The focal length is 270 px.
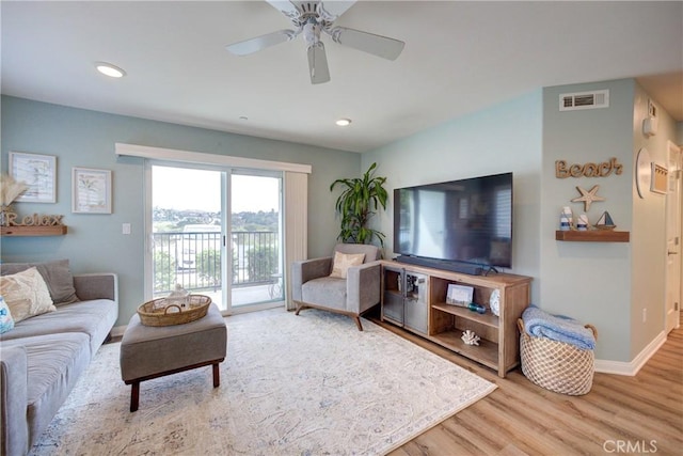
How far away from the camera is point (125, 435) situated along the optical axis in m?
1.52

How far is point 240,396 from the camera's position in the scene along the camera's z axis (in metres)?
1.86

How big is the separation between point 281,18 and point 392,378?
99.3 inches

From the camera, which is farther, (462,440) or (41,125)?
(41,125)

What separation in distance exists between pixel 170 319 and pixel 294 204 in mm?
2250

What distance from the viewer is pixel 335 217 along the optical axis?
429cm

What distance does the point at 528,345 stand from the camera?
2.05m

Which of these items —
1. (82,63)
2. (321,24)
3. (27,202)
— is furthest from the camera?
(27,202)

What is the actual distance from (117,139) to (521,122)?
160 inches

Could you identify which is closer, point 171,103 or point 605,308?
point 605,308

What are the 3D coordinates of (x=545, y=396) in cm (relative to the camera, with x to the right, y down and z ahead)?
(143, 118, 187)

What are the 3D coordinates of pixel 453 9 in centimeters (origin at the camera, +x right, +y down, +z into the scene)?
(59, -116, 142)

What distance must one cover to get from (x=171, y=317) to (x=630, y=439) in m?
2.87

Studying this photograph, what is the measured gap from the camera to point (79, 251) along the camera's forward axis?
2.73 m

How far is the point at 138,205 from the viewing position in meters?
3.00

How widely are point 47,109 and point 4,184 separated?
80cm

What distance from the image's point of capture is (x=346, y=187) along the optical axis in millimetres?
4367

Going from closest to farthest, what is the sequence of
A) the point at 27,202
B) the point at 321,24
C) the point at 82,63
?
the point at 321,24
the point at 82,63
the point at 27,202

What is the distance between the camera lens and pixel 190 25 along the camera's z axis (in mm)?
1549

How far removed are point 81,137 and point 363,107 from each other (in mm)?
2887

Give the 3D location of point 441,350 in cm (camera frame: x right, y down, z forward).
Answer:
(95, 117, 255)

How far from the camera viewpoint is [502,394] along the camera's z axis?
189 cm

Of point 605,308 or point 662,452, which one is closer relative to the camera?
point 662,452
